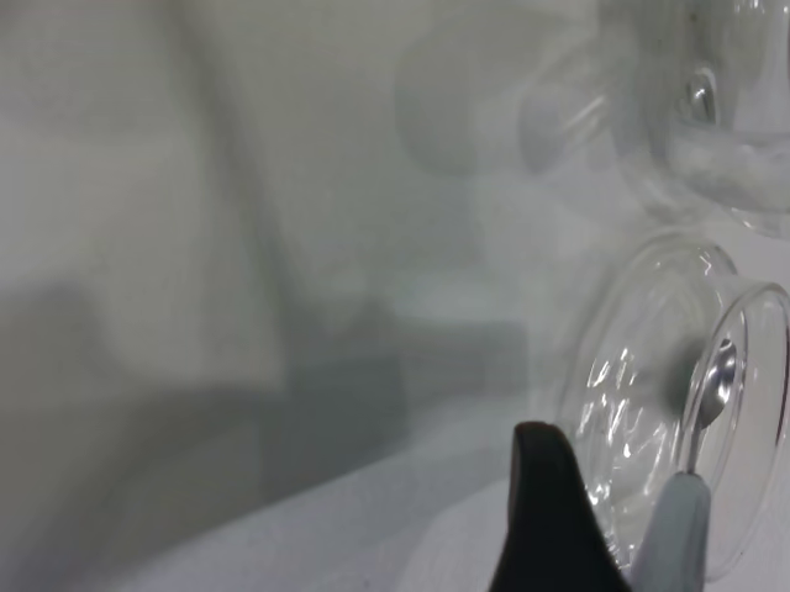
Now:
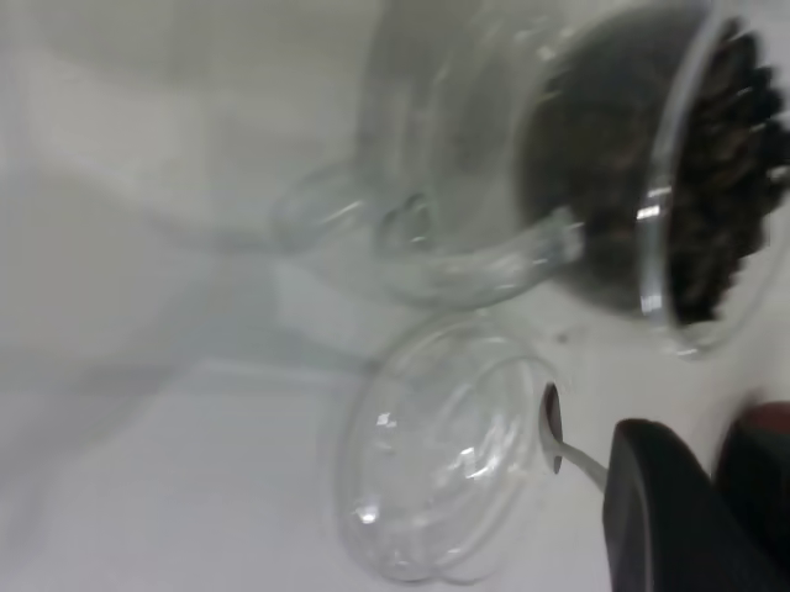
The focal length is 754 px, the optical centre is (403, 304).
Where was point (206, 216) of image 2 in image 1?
[456, 120]
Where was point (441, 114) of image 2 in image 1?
out of view
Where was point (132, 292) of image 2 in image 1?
[385, 227]
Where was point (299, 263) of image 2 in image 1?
[541, 181]
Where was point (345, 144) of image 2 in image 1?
[586, 22]
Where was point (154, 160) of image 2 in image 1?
[406, 41]
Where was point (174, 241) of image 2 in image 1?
[425, 155]
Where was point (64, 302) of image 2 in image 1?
[317, 244]
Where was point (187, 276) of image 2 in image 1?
[437, 203]
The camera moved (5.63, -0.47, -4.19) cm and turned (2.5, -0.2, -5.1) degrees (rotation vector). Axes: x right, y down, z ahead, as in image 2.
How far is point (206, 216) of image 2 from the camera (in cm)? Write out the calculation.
Match in image 1: (456, 120)
Lens distortion: small
Without the rotation = (456, 120) rotated by (-2.5, 0.2, 5.1) degrees = (473, 160)
Disparity in x = 473 - 206 = 267 px
Pixels from centre = 473 - 403 = 70 px
Depth = (focal length * move right - pixels from centre * move ahead) / disparity = (754 * 5.63 - 70 * (-4.19)) / 267 = (4245.02 - (-293.3)) / 267 = 4538.32 / 267 = 17.0 cm
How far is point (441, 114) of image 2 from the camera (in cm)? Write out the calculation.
Match in image 1: out of view, so can't triangulate
Depth by eye: about 21.6 cm
